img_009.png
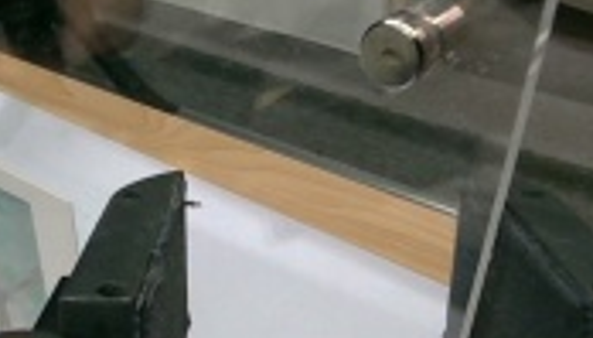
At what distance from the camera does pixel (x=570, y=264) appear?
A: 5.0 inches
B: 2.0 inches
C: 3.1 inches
C
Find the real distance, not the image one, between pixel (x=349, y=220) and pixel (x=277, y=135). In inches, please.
0.6 inches.
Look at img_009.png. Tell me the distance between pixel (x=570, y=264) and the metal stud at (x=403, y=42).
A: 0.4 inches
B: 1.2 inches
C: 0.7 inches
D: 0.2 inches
B
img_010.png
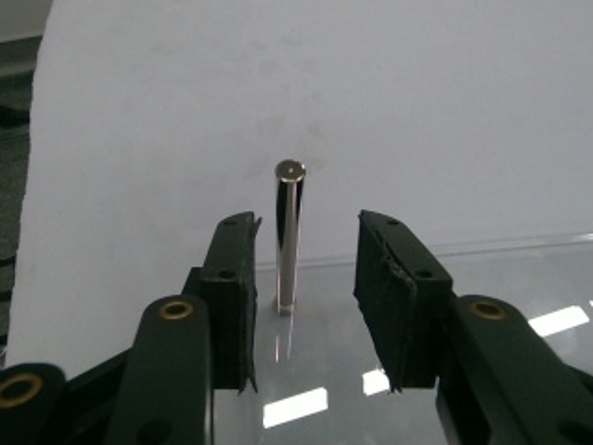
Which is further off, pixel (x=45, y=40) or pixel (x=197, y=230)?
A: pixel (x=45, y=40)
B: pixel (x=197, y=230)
A
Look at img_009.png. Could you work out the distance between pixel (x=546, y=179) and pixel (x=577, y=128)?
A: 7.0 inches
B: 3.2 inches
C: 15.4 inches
A
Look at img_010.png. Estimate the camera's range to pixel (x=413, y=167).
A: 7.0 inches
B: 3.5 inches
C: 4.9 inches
A
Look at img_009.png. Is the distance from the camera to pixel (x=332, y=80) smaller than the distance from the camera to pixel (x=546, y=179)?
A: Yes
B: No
A
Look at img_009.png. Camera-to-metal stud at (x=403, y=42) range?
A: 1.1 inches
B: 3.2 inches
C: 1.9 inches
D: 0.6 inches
B
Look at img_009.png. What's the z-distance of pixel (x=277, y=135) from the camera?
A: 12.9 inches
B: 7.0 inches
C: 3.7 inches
C
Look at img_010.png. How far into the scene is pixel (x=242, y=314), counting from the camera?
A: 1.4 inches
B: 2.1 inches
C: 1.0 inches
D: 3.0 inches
D
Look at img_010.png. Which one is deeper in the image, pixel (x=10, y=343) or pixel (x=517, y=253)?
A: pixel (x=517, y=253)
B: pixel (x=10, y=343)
A
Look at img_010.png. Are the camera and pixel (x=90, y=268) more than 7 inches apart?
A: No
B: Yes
A
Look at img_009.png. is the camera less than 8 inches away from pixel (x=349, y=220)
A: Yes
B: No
A
